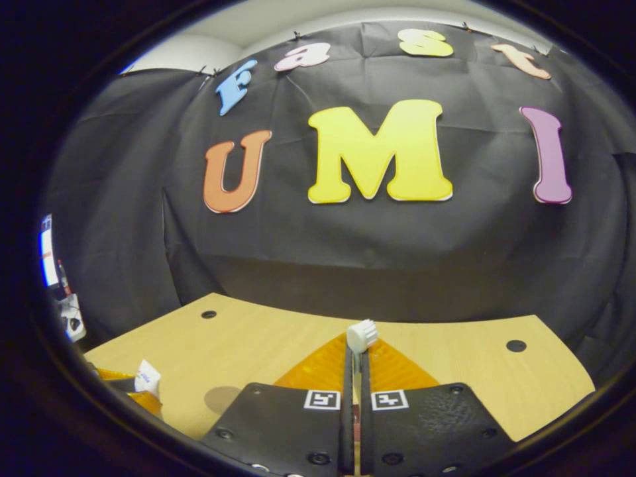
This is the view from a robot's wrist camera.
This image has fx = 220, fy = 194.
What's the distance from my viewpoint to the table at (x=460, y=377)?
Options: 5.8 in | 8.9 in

8.9 in

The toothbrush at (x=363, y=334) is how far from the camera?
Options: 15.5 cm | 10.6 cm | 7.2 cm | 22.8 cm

10.6 cm

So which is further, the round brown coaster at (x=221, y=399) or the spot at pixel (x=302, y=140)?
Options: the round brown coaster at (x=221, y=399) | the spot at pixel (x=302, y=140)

the spot at pixel (x=302, y=140)

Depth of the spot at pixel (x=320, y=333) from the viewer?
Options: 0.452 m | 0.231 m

0.452 m

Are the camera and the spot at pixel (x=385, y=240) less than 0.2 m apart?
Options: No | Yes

No

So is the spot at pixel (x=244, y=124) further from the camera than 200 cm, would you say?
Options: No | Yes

No

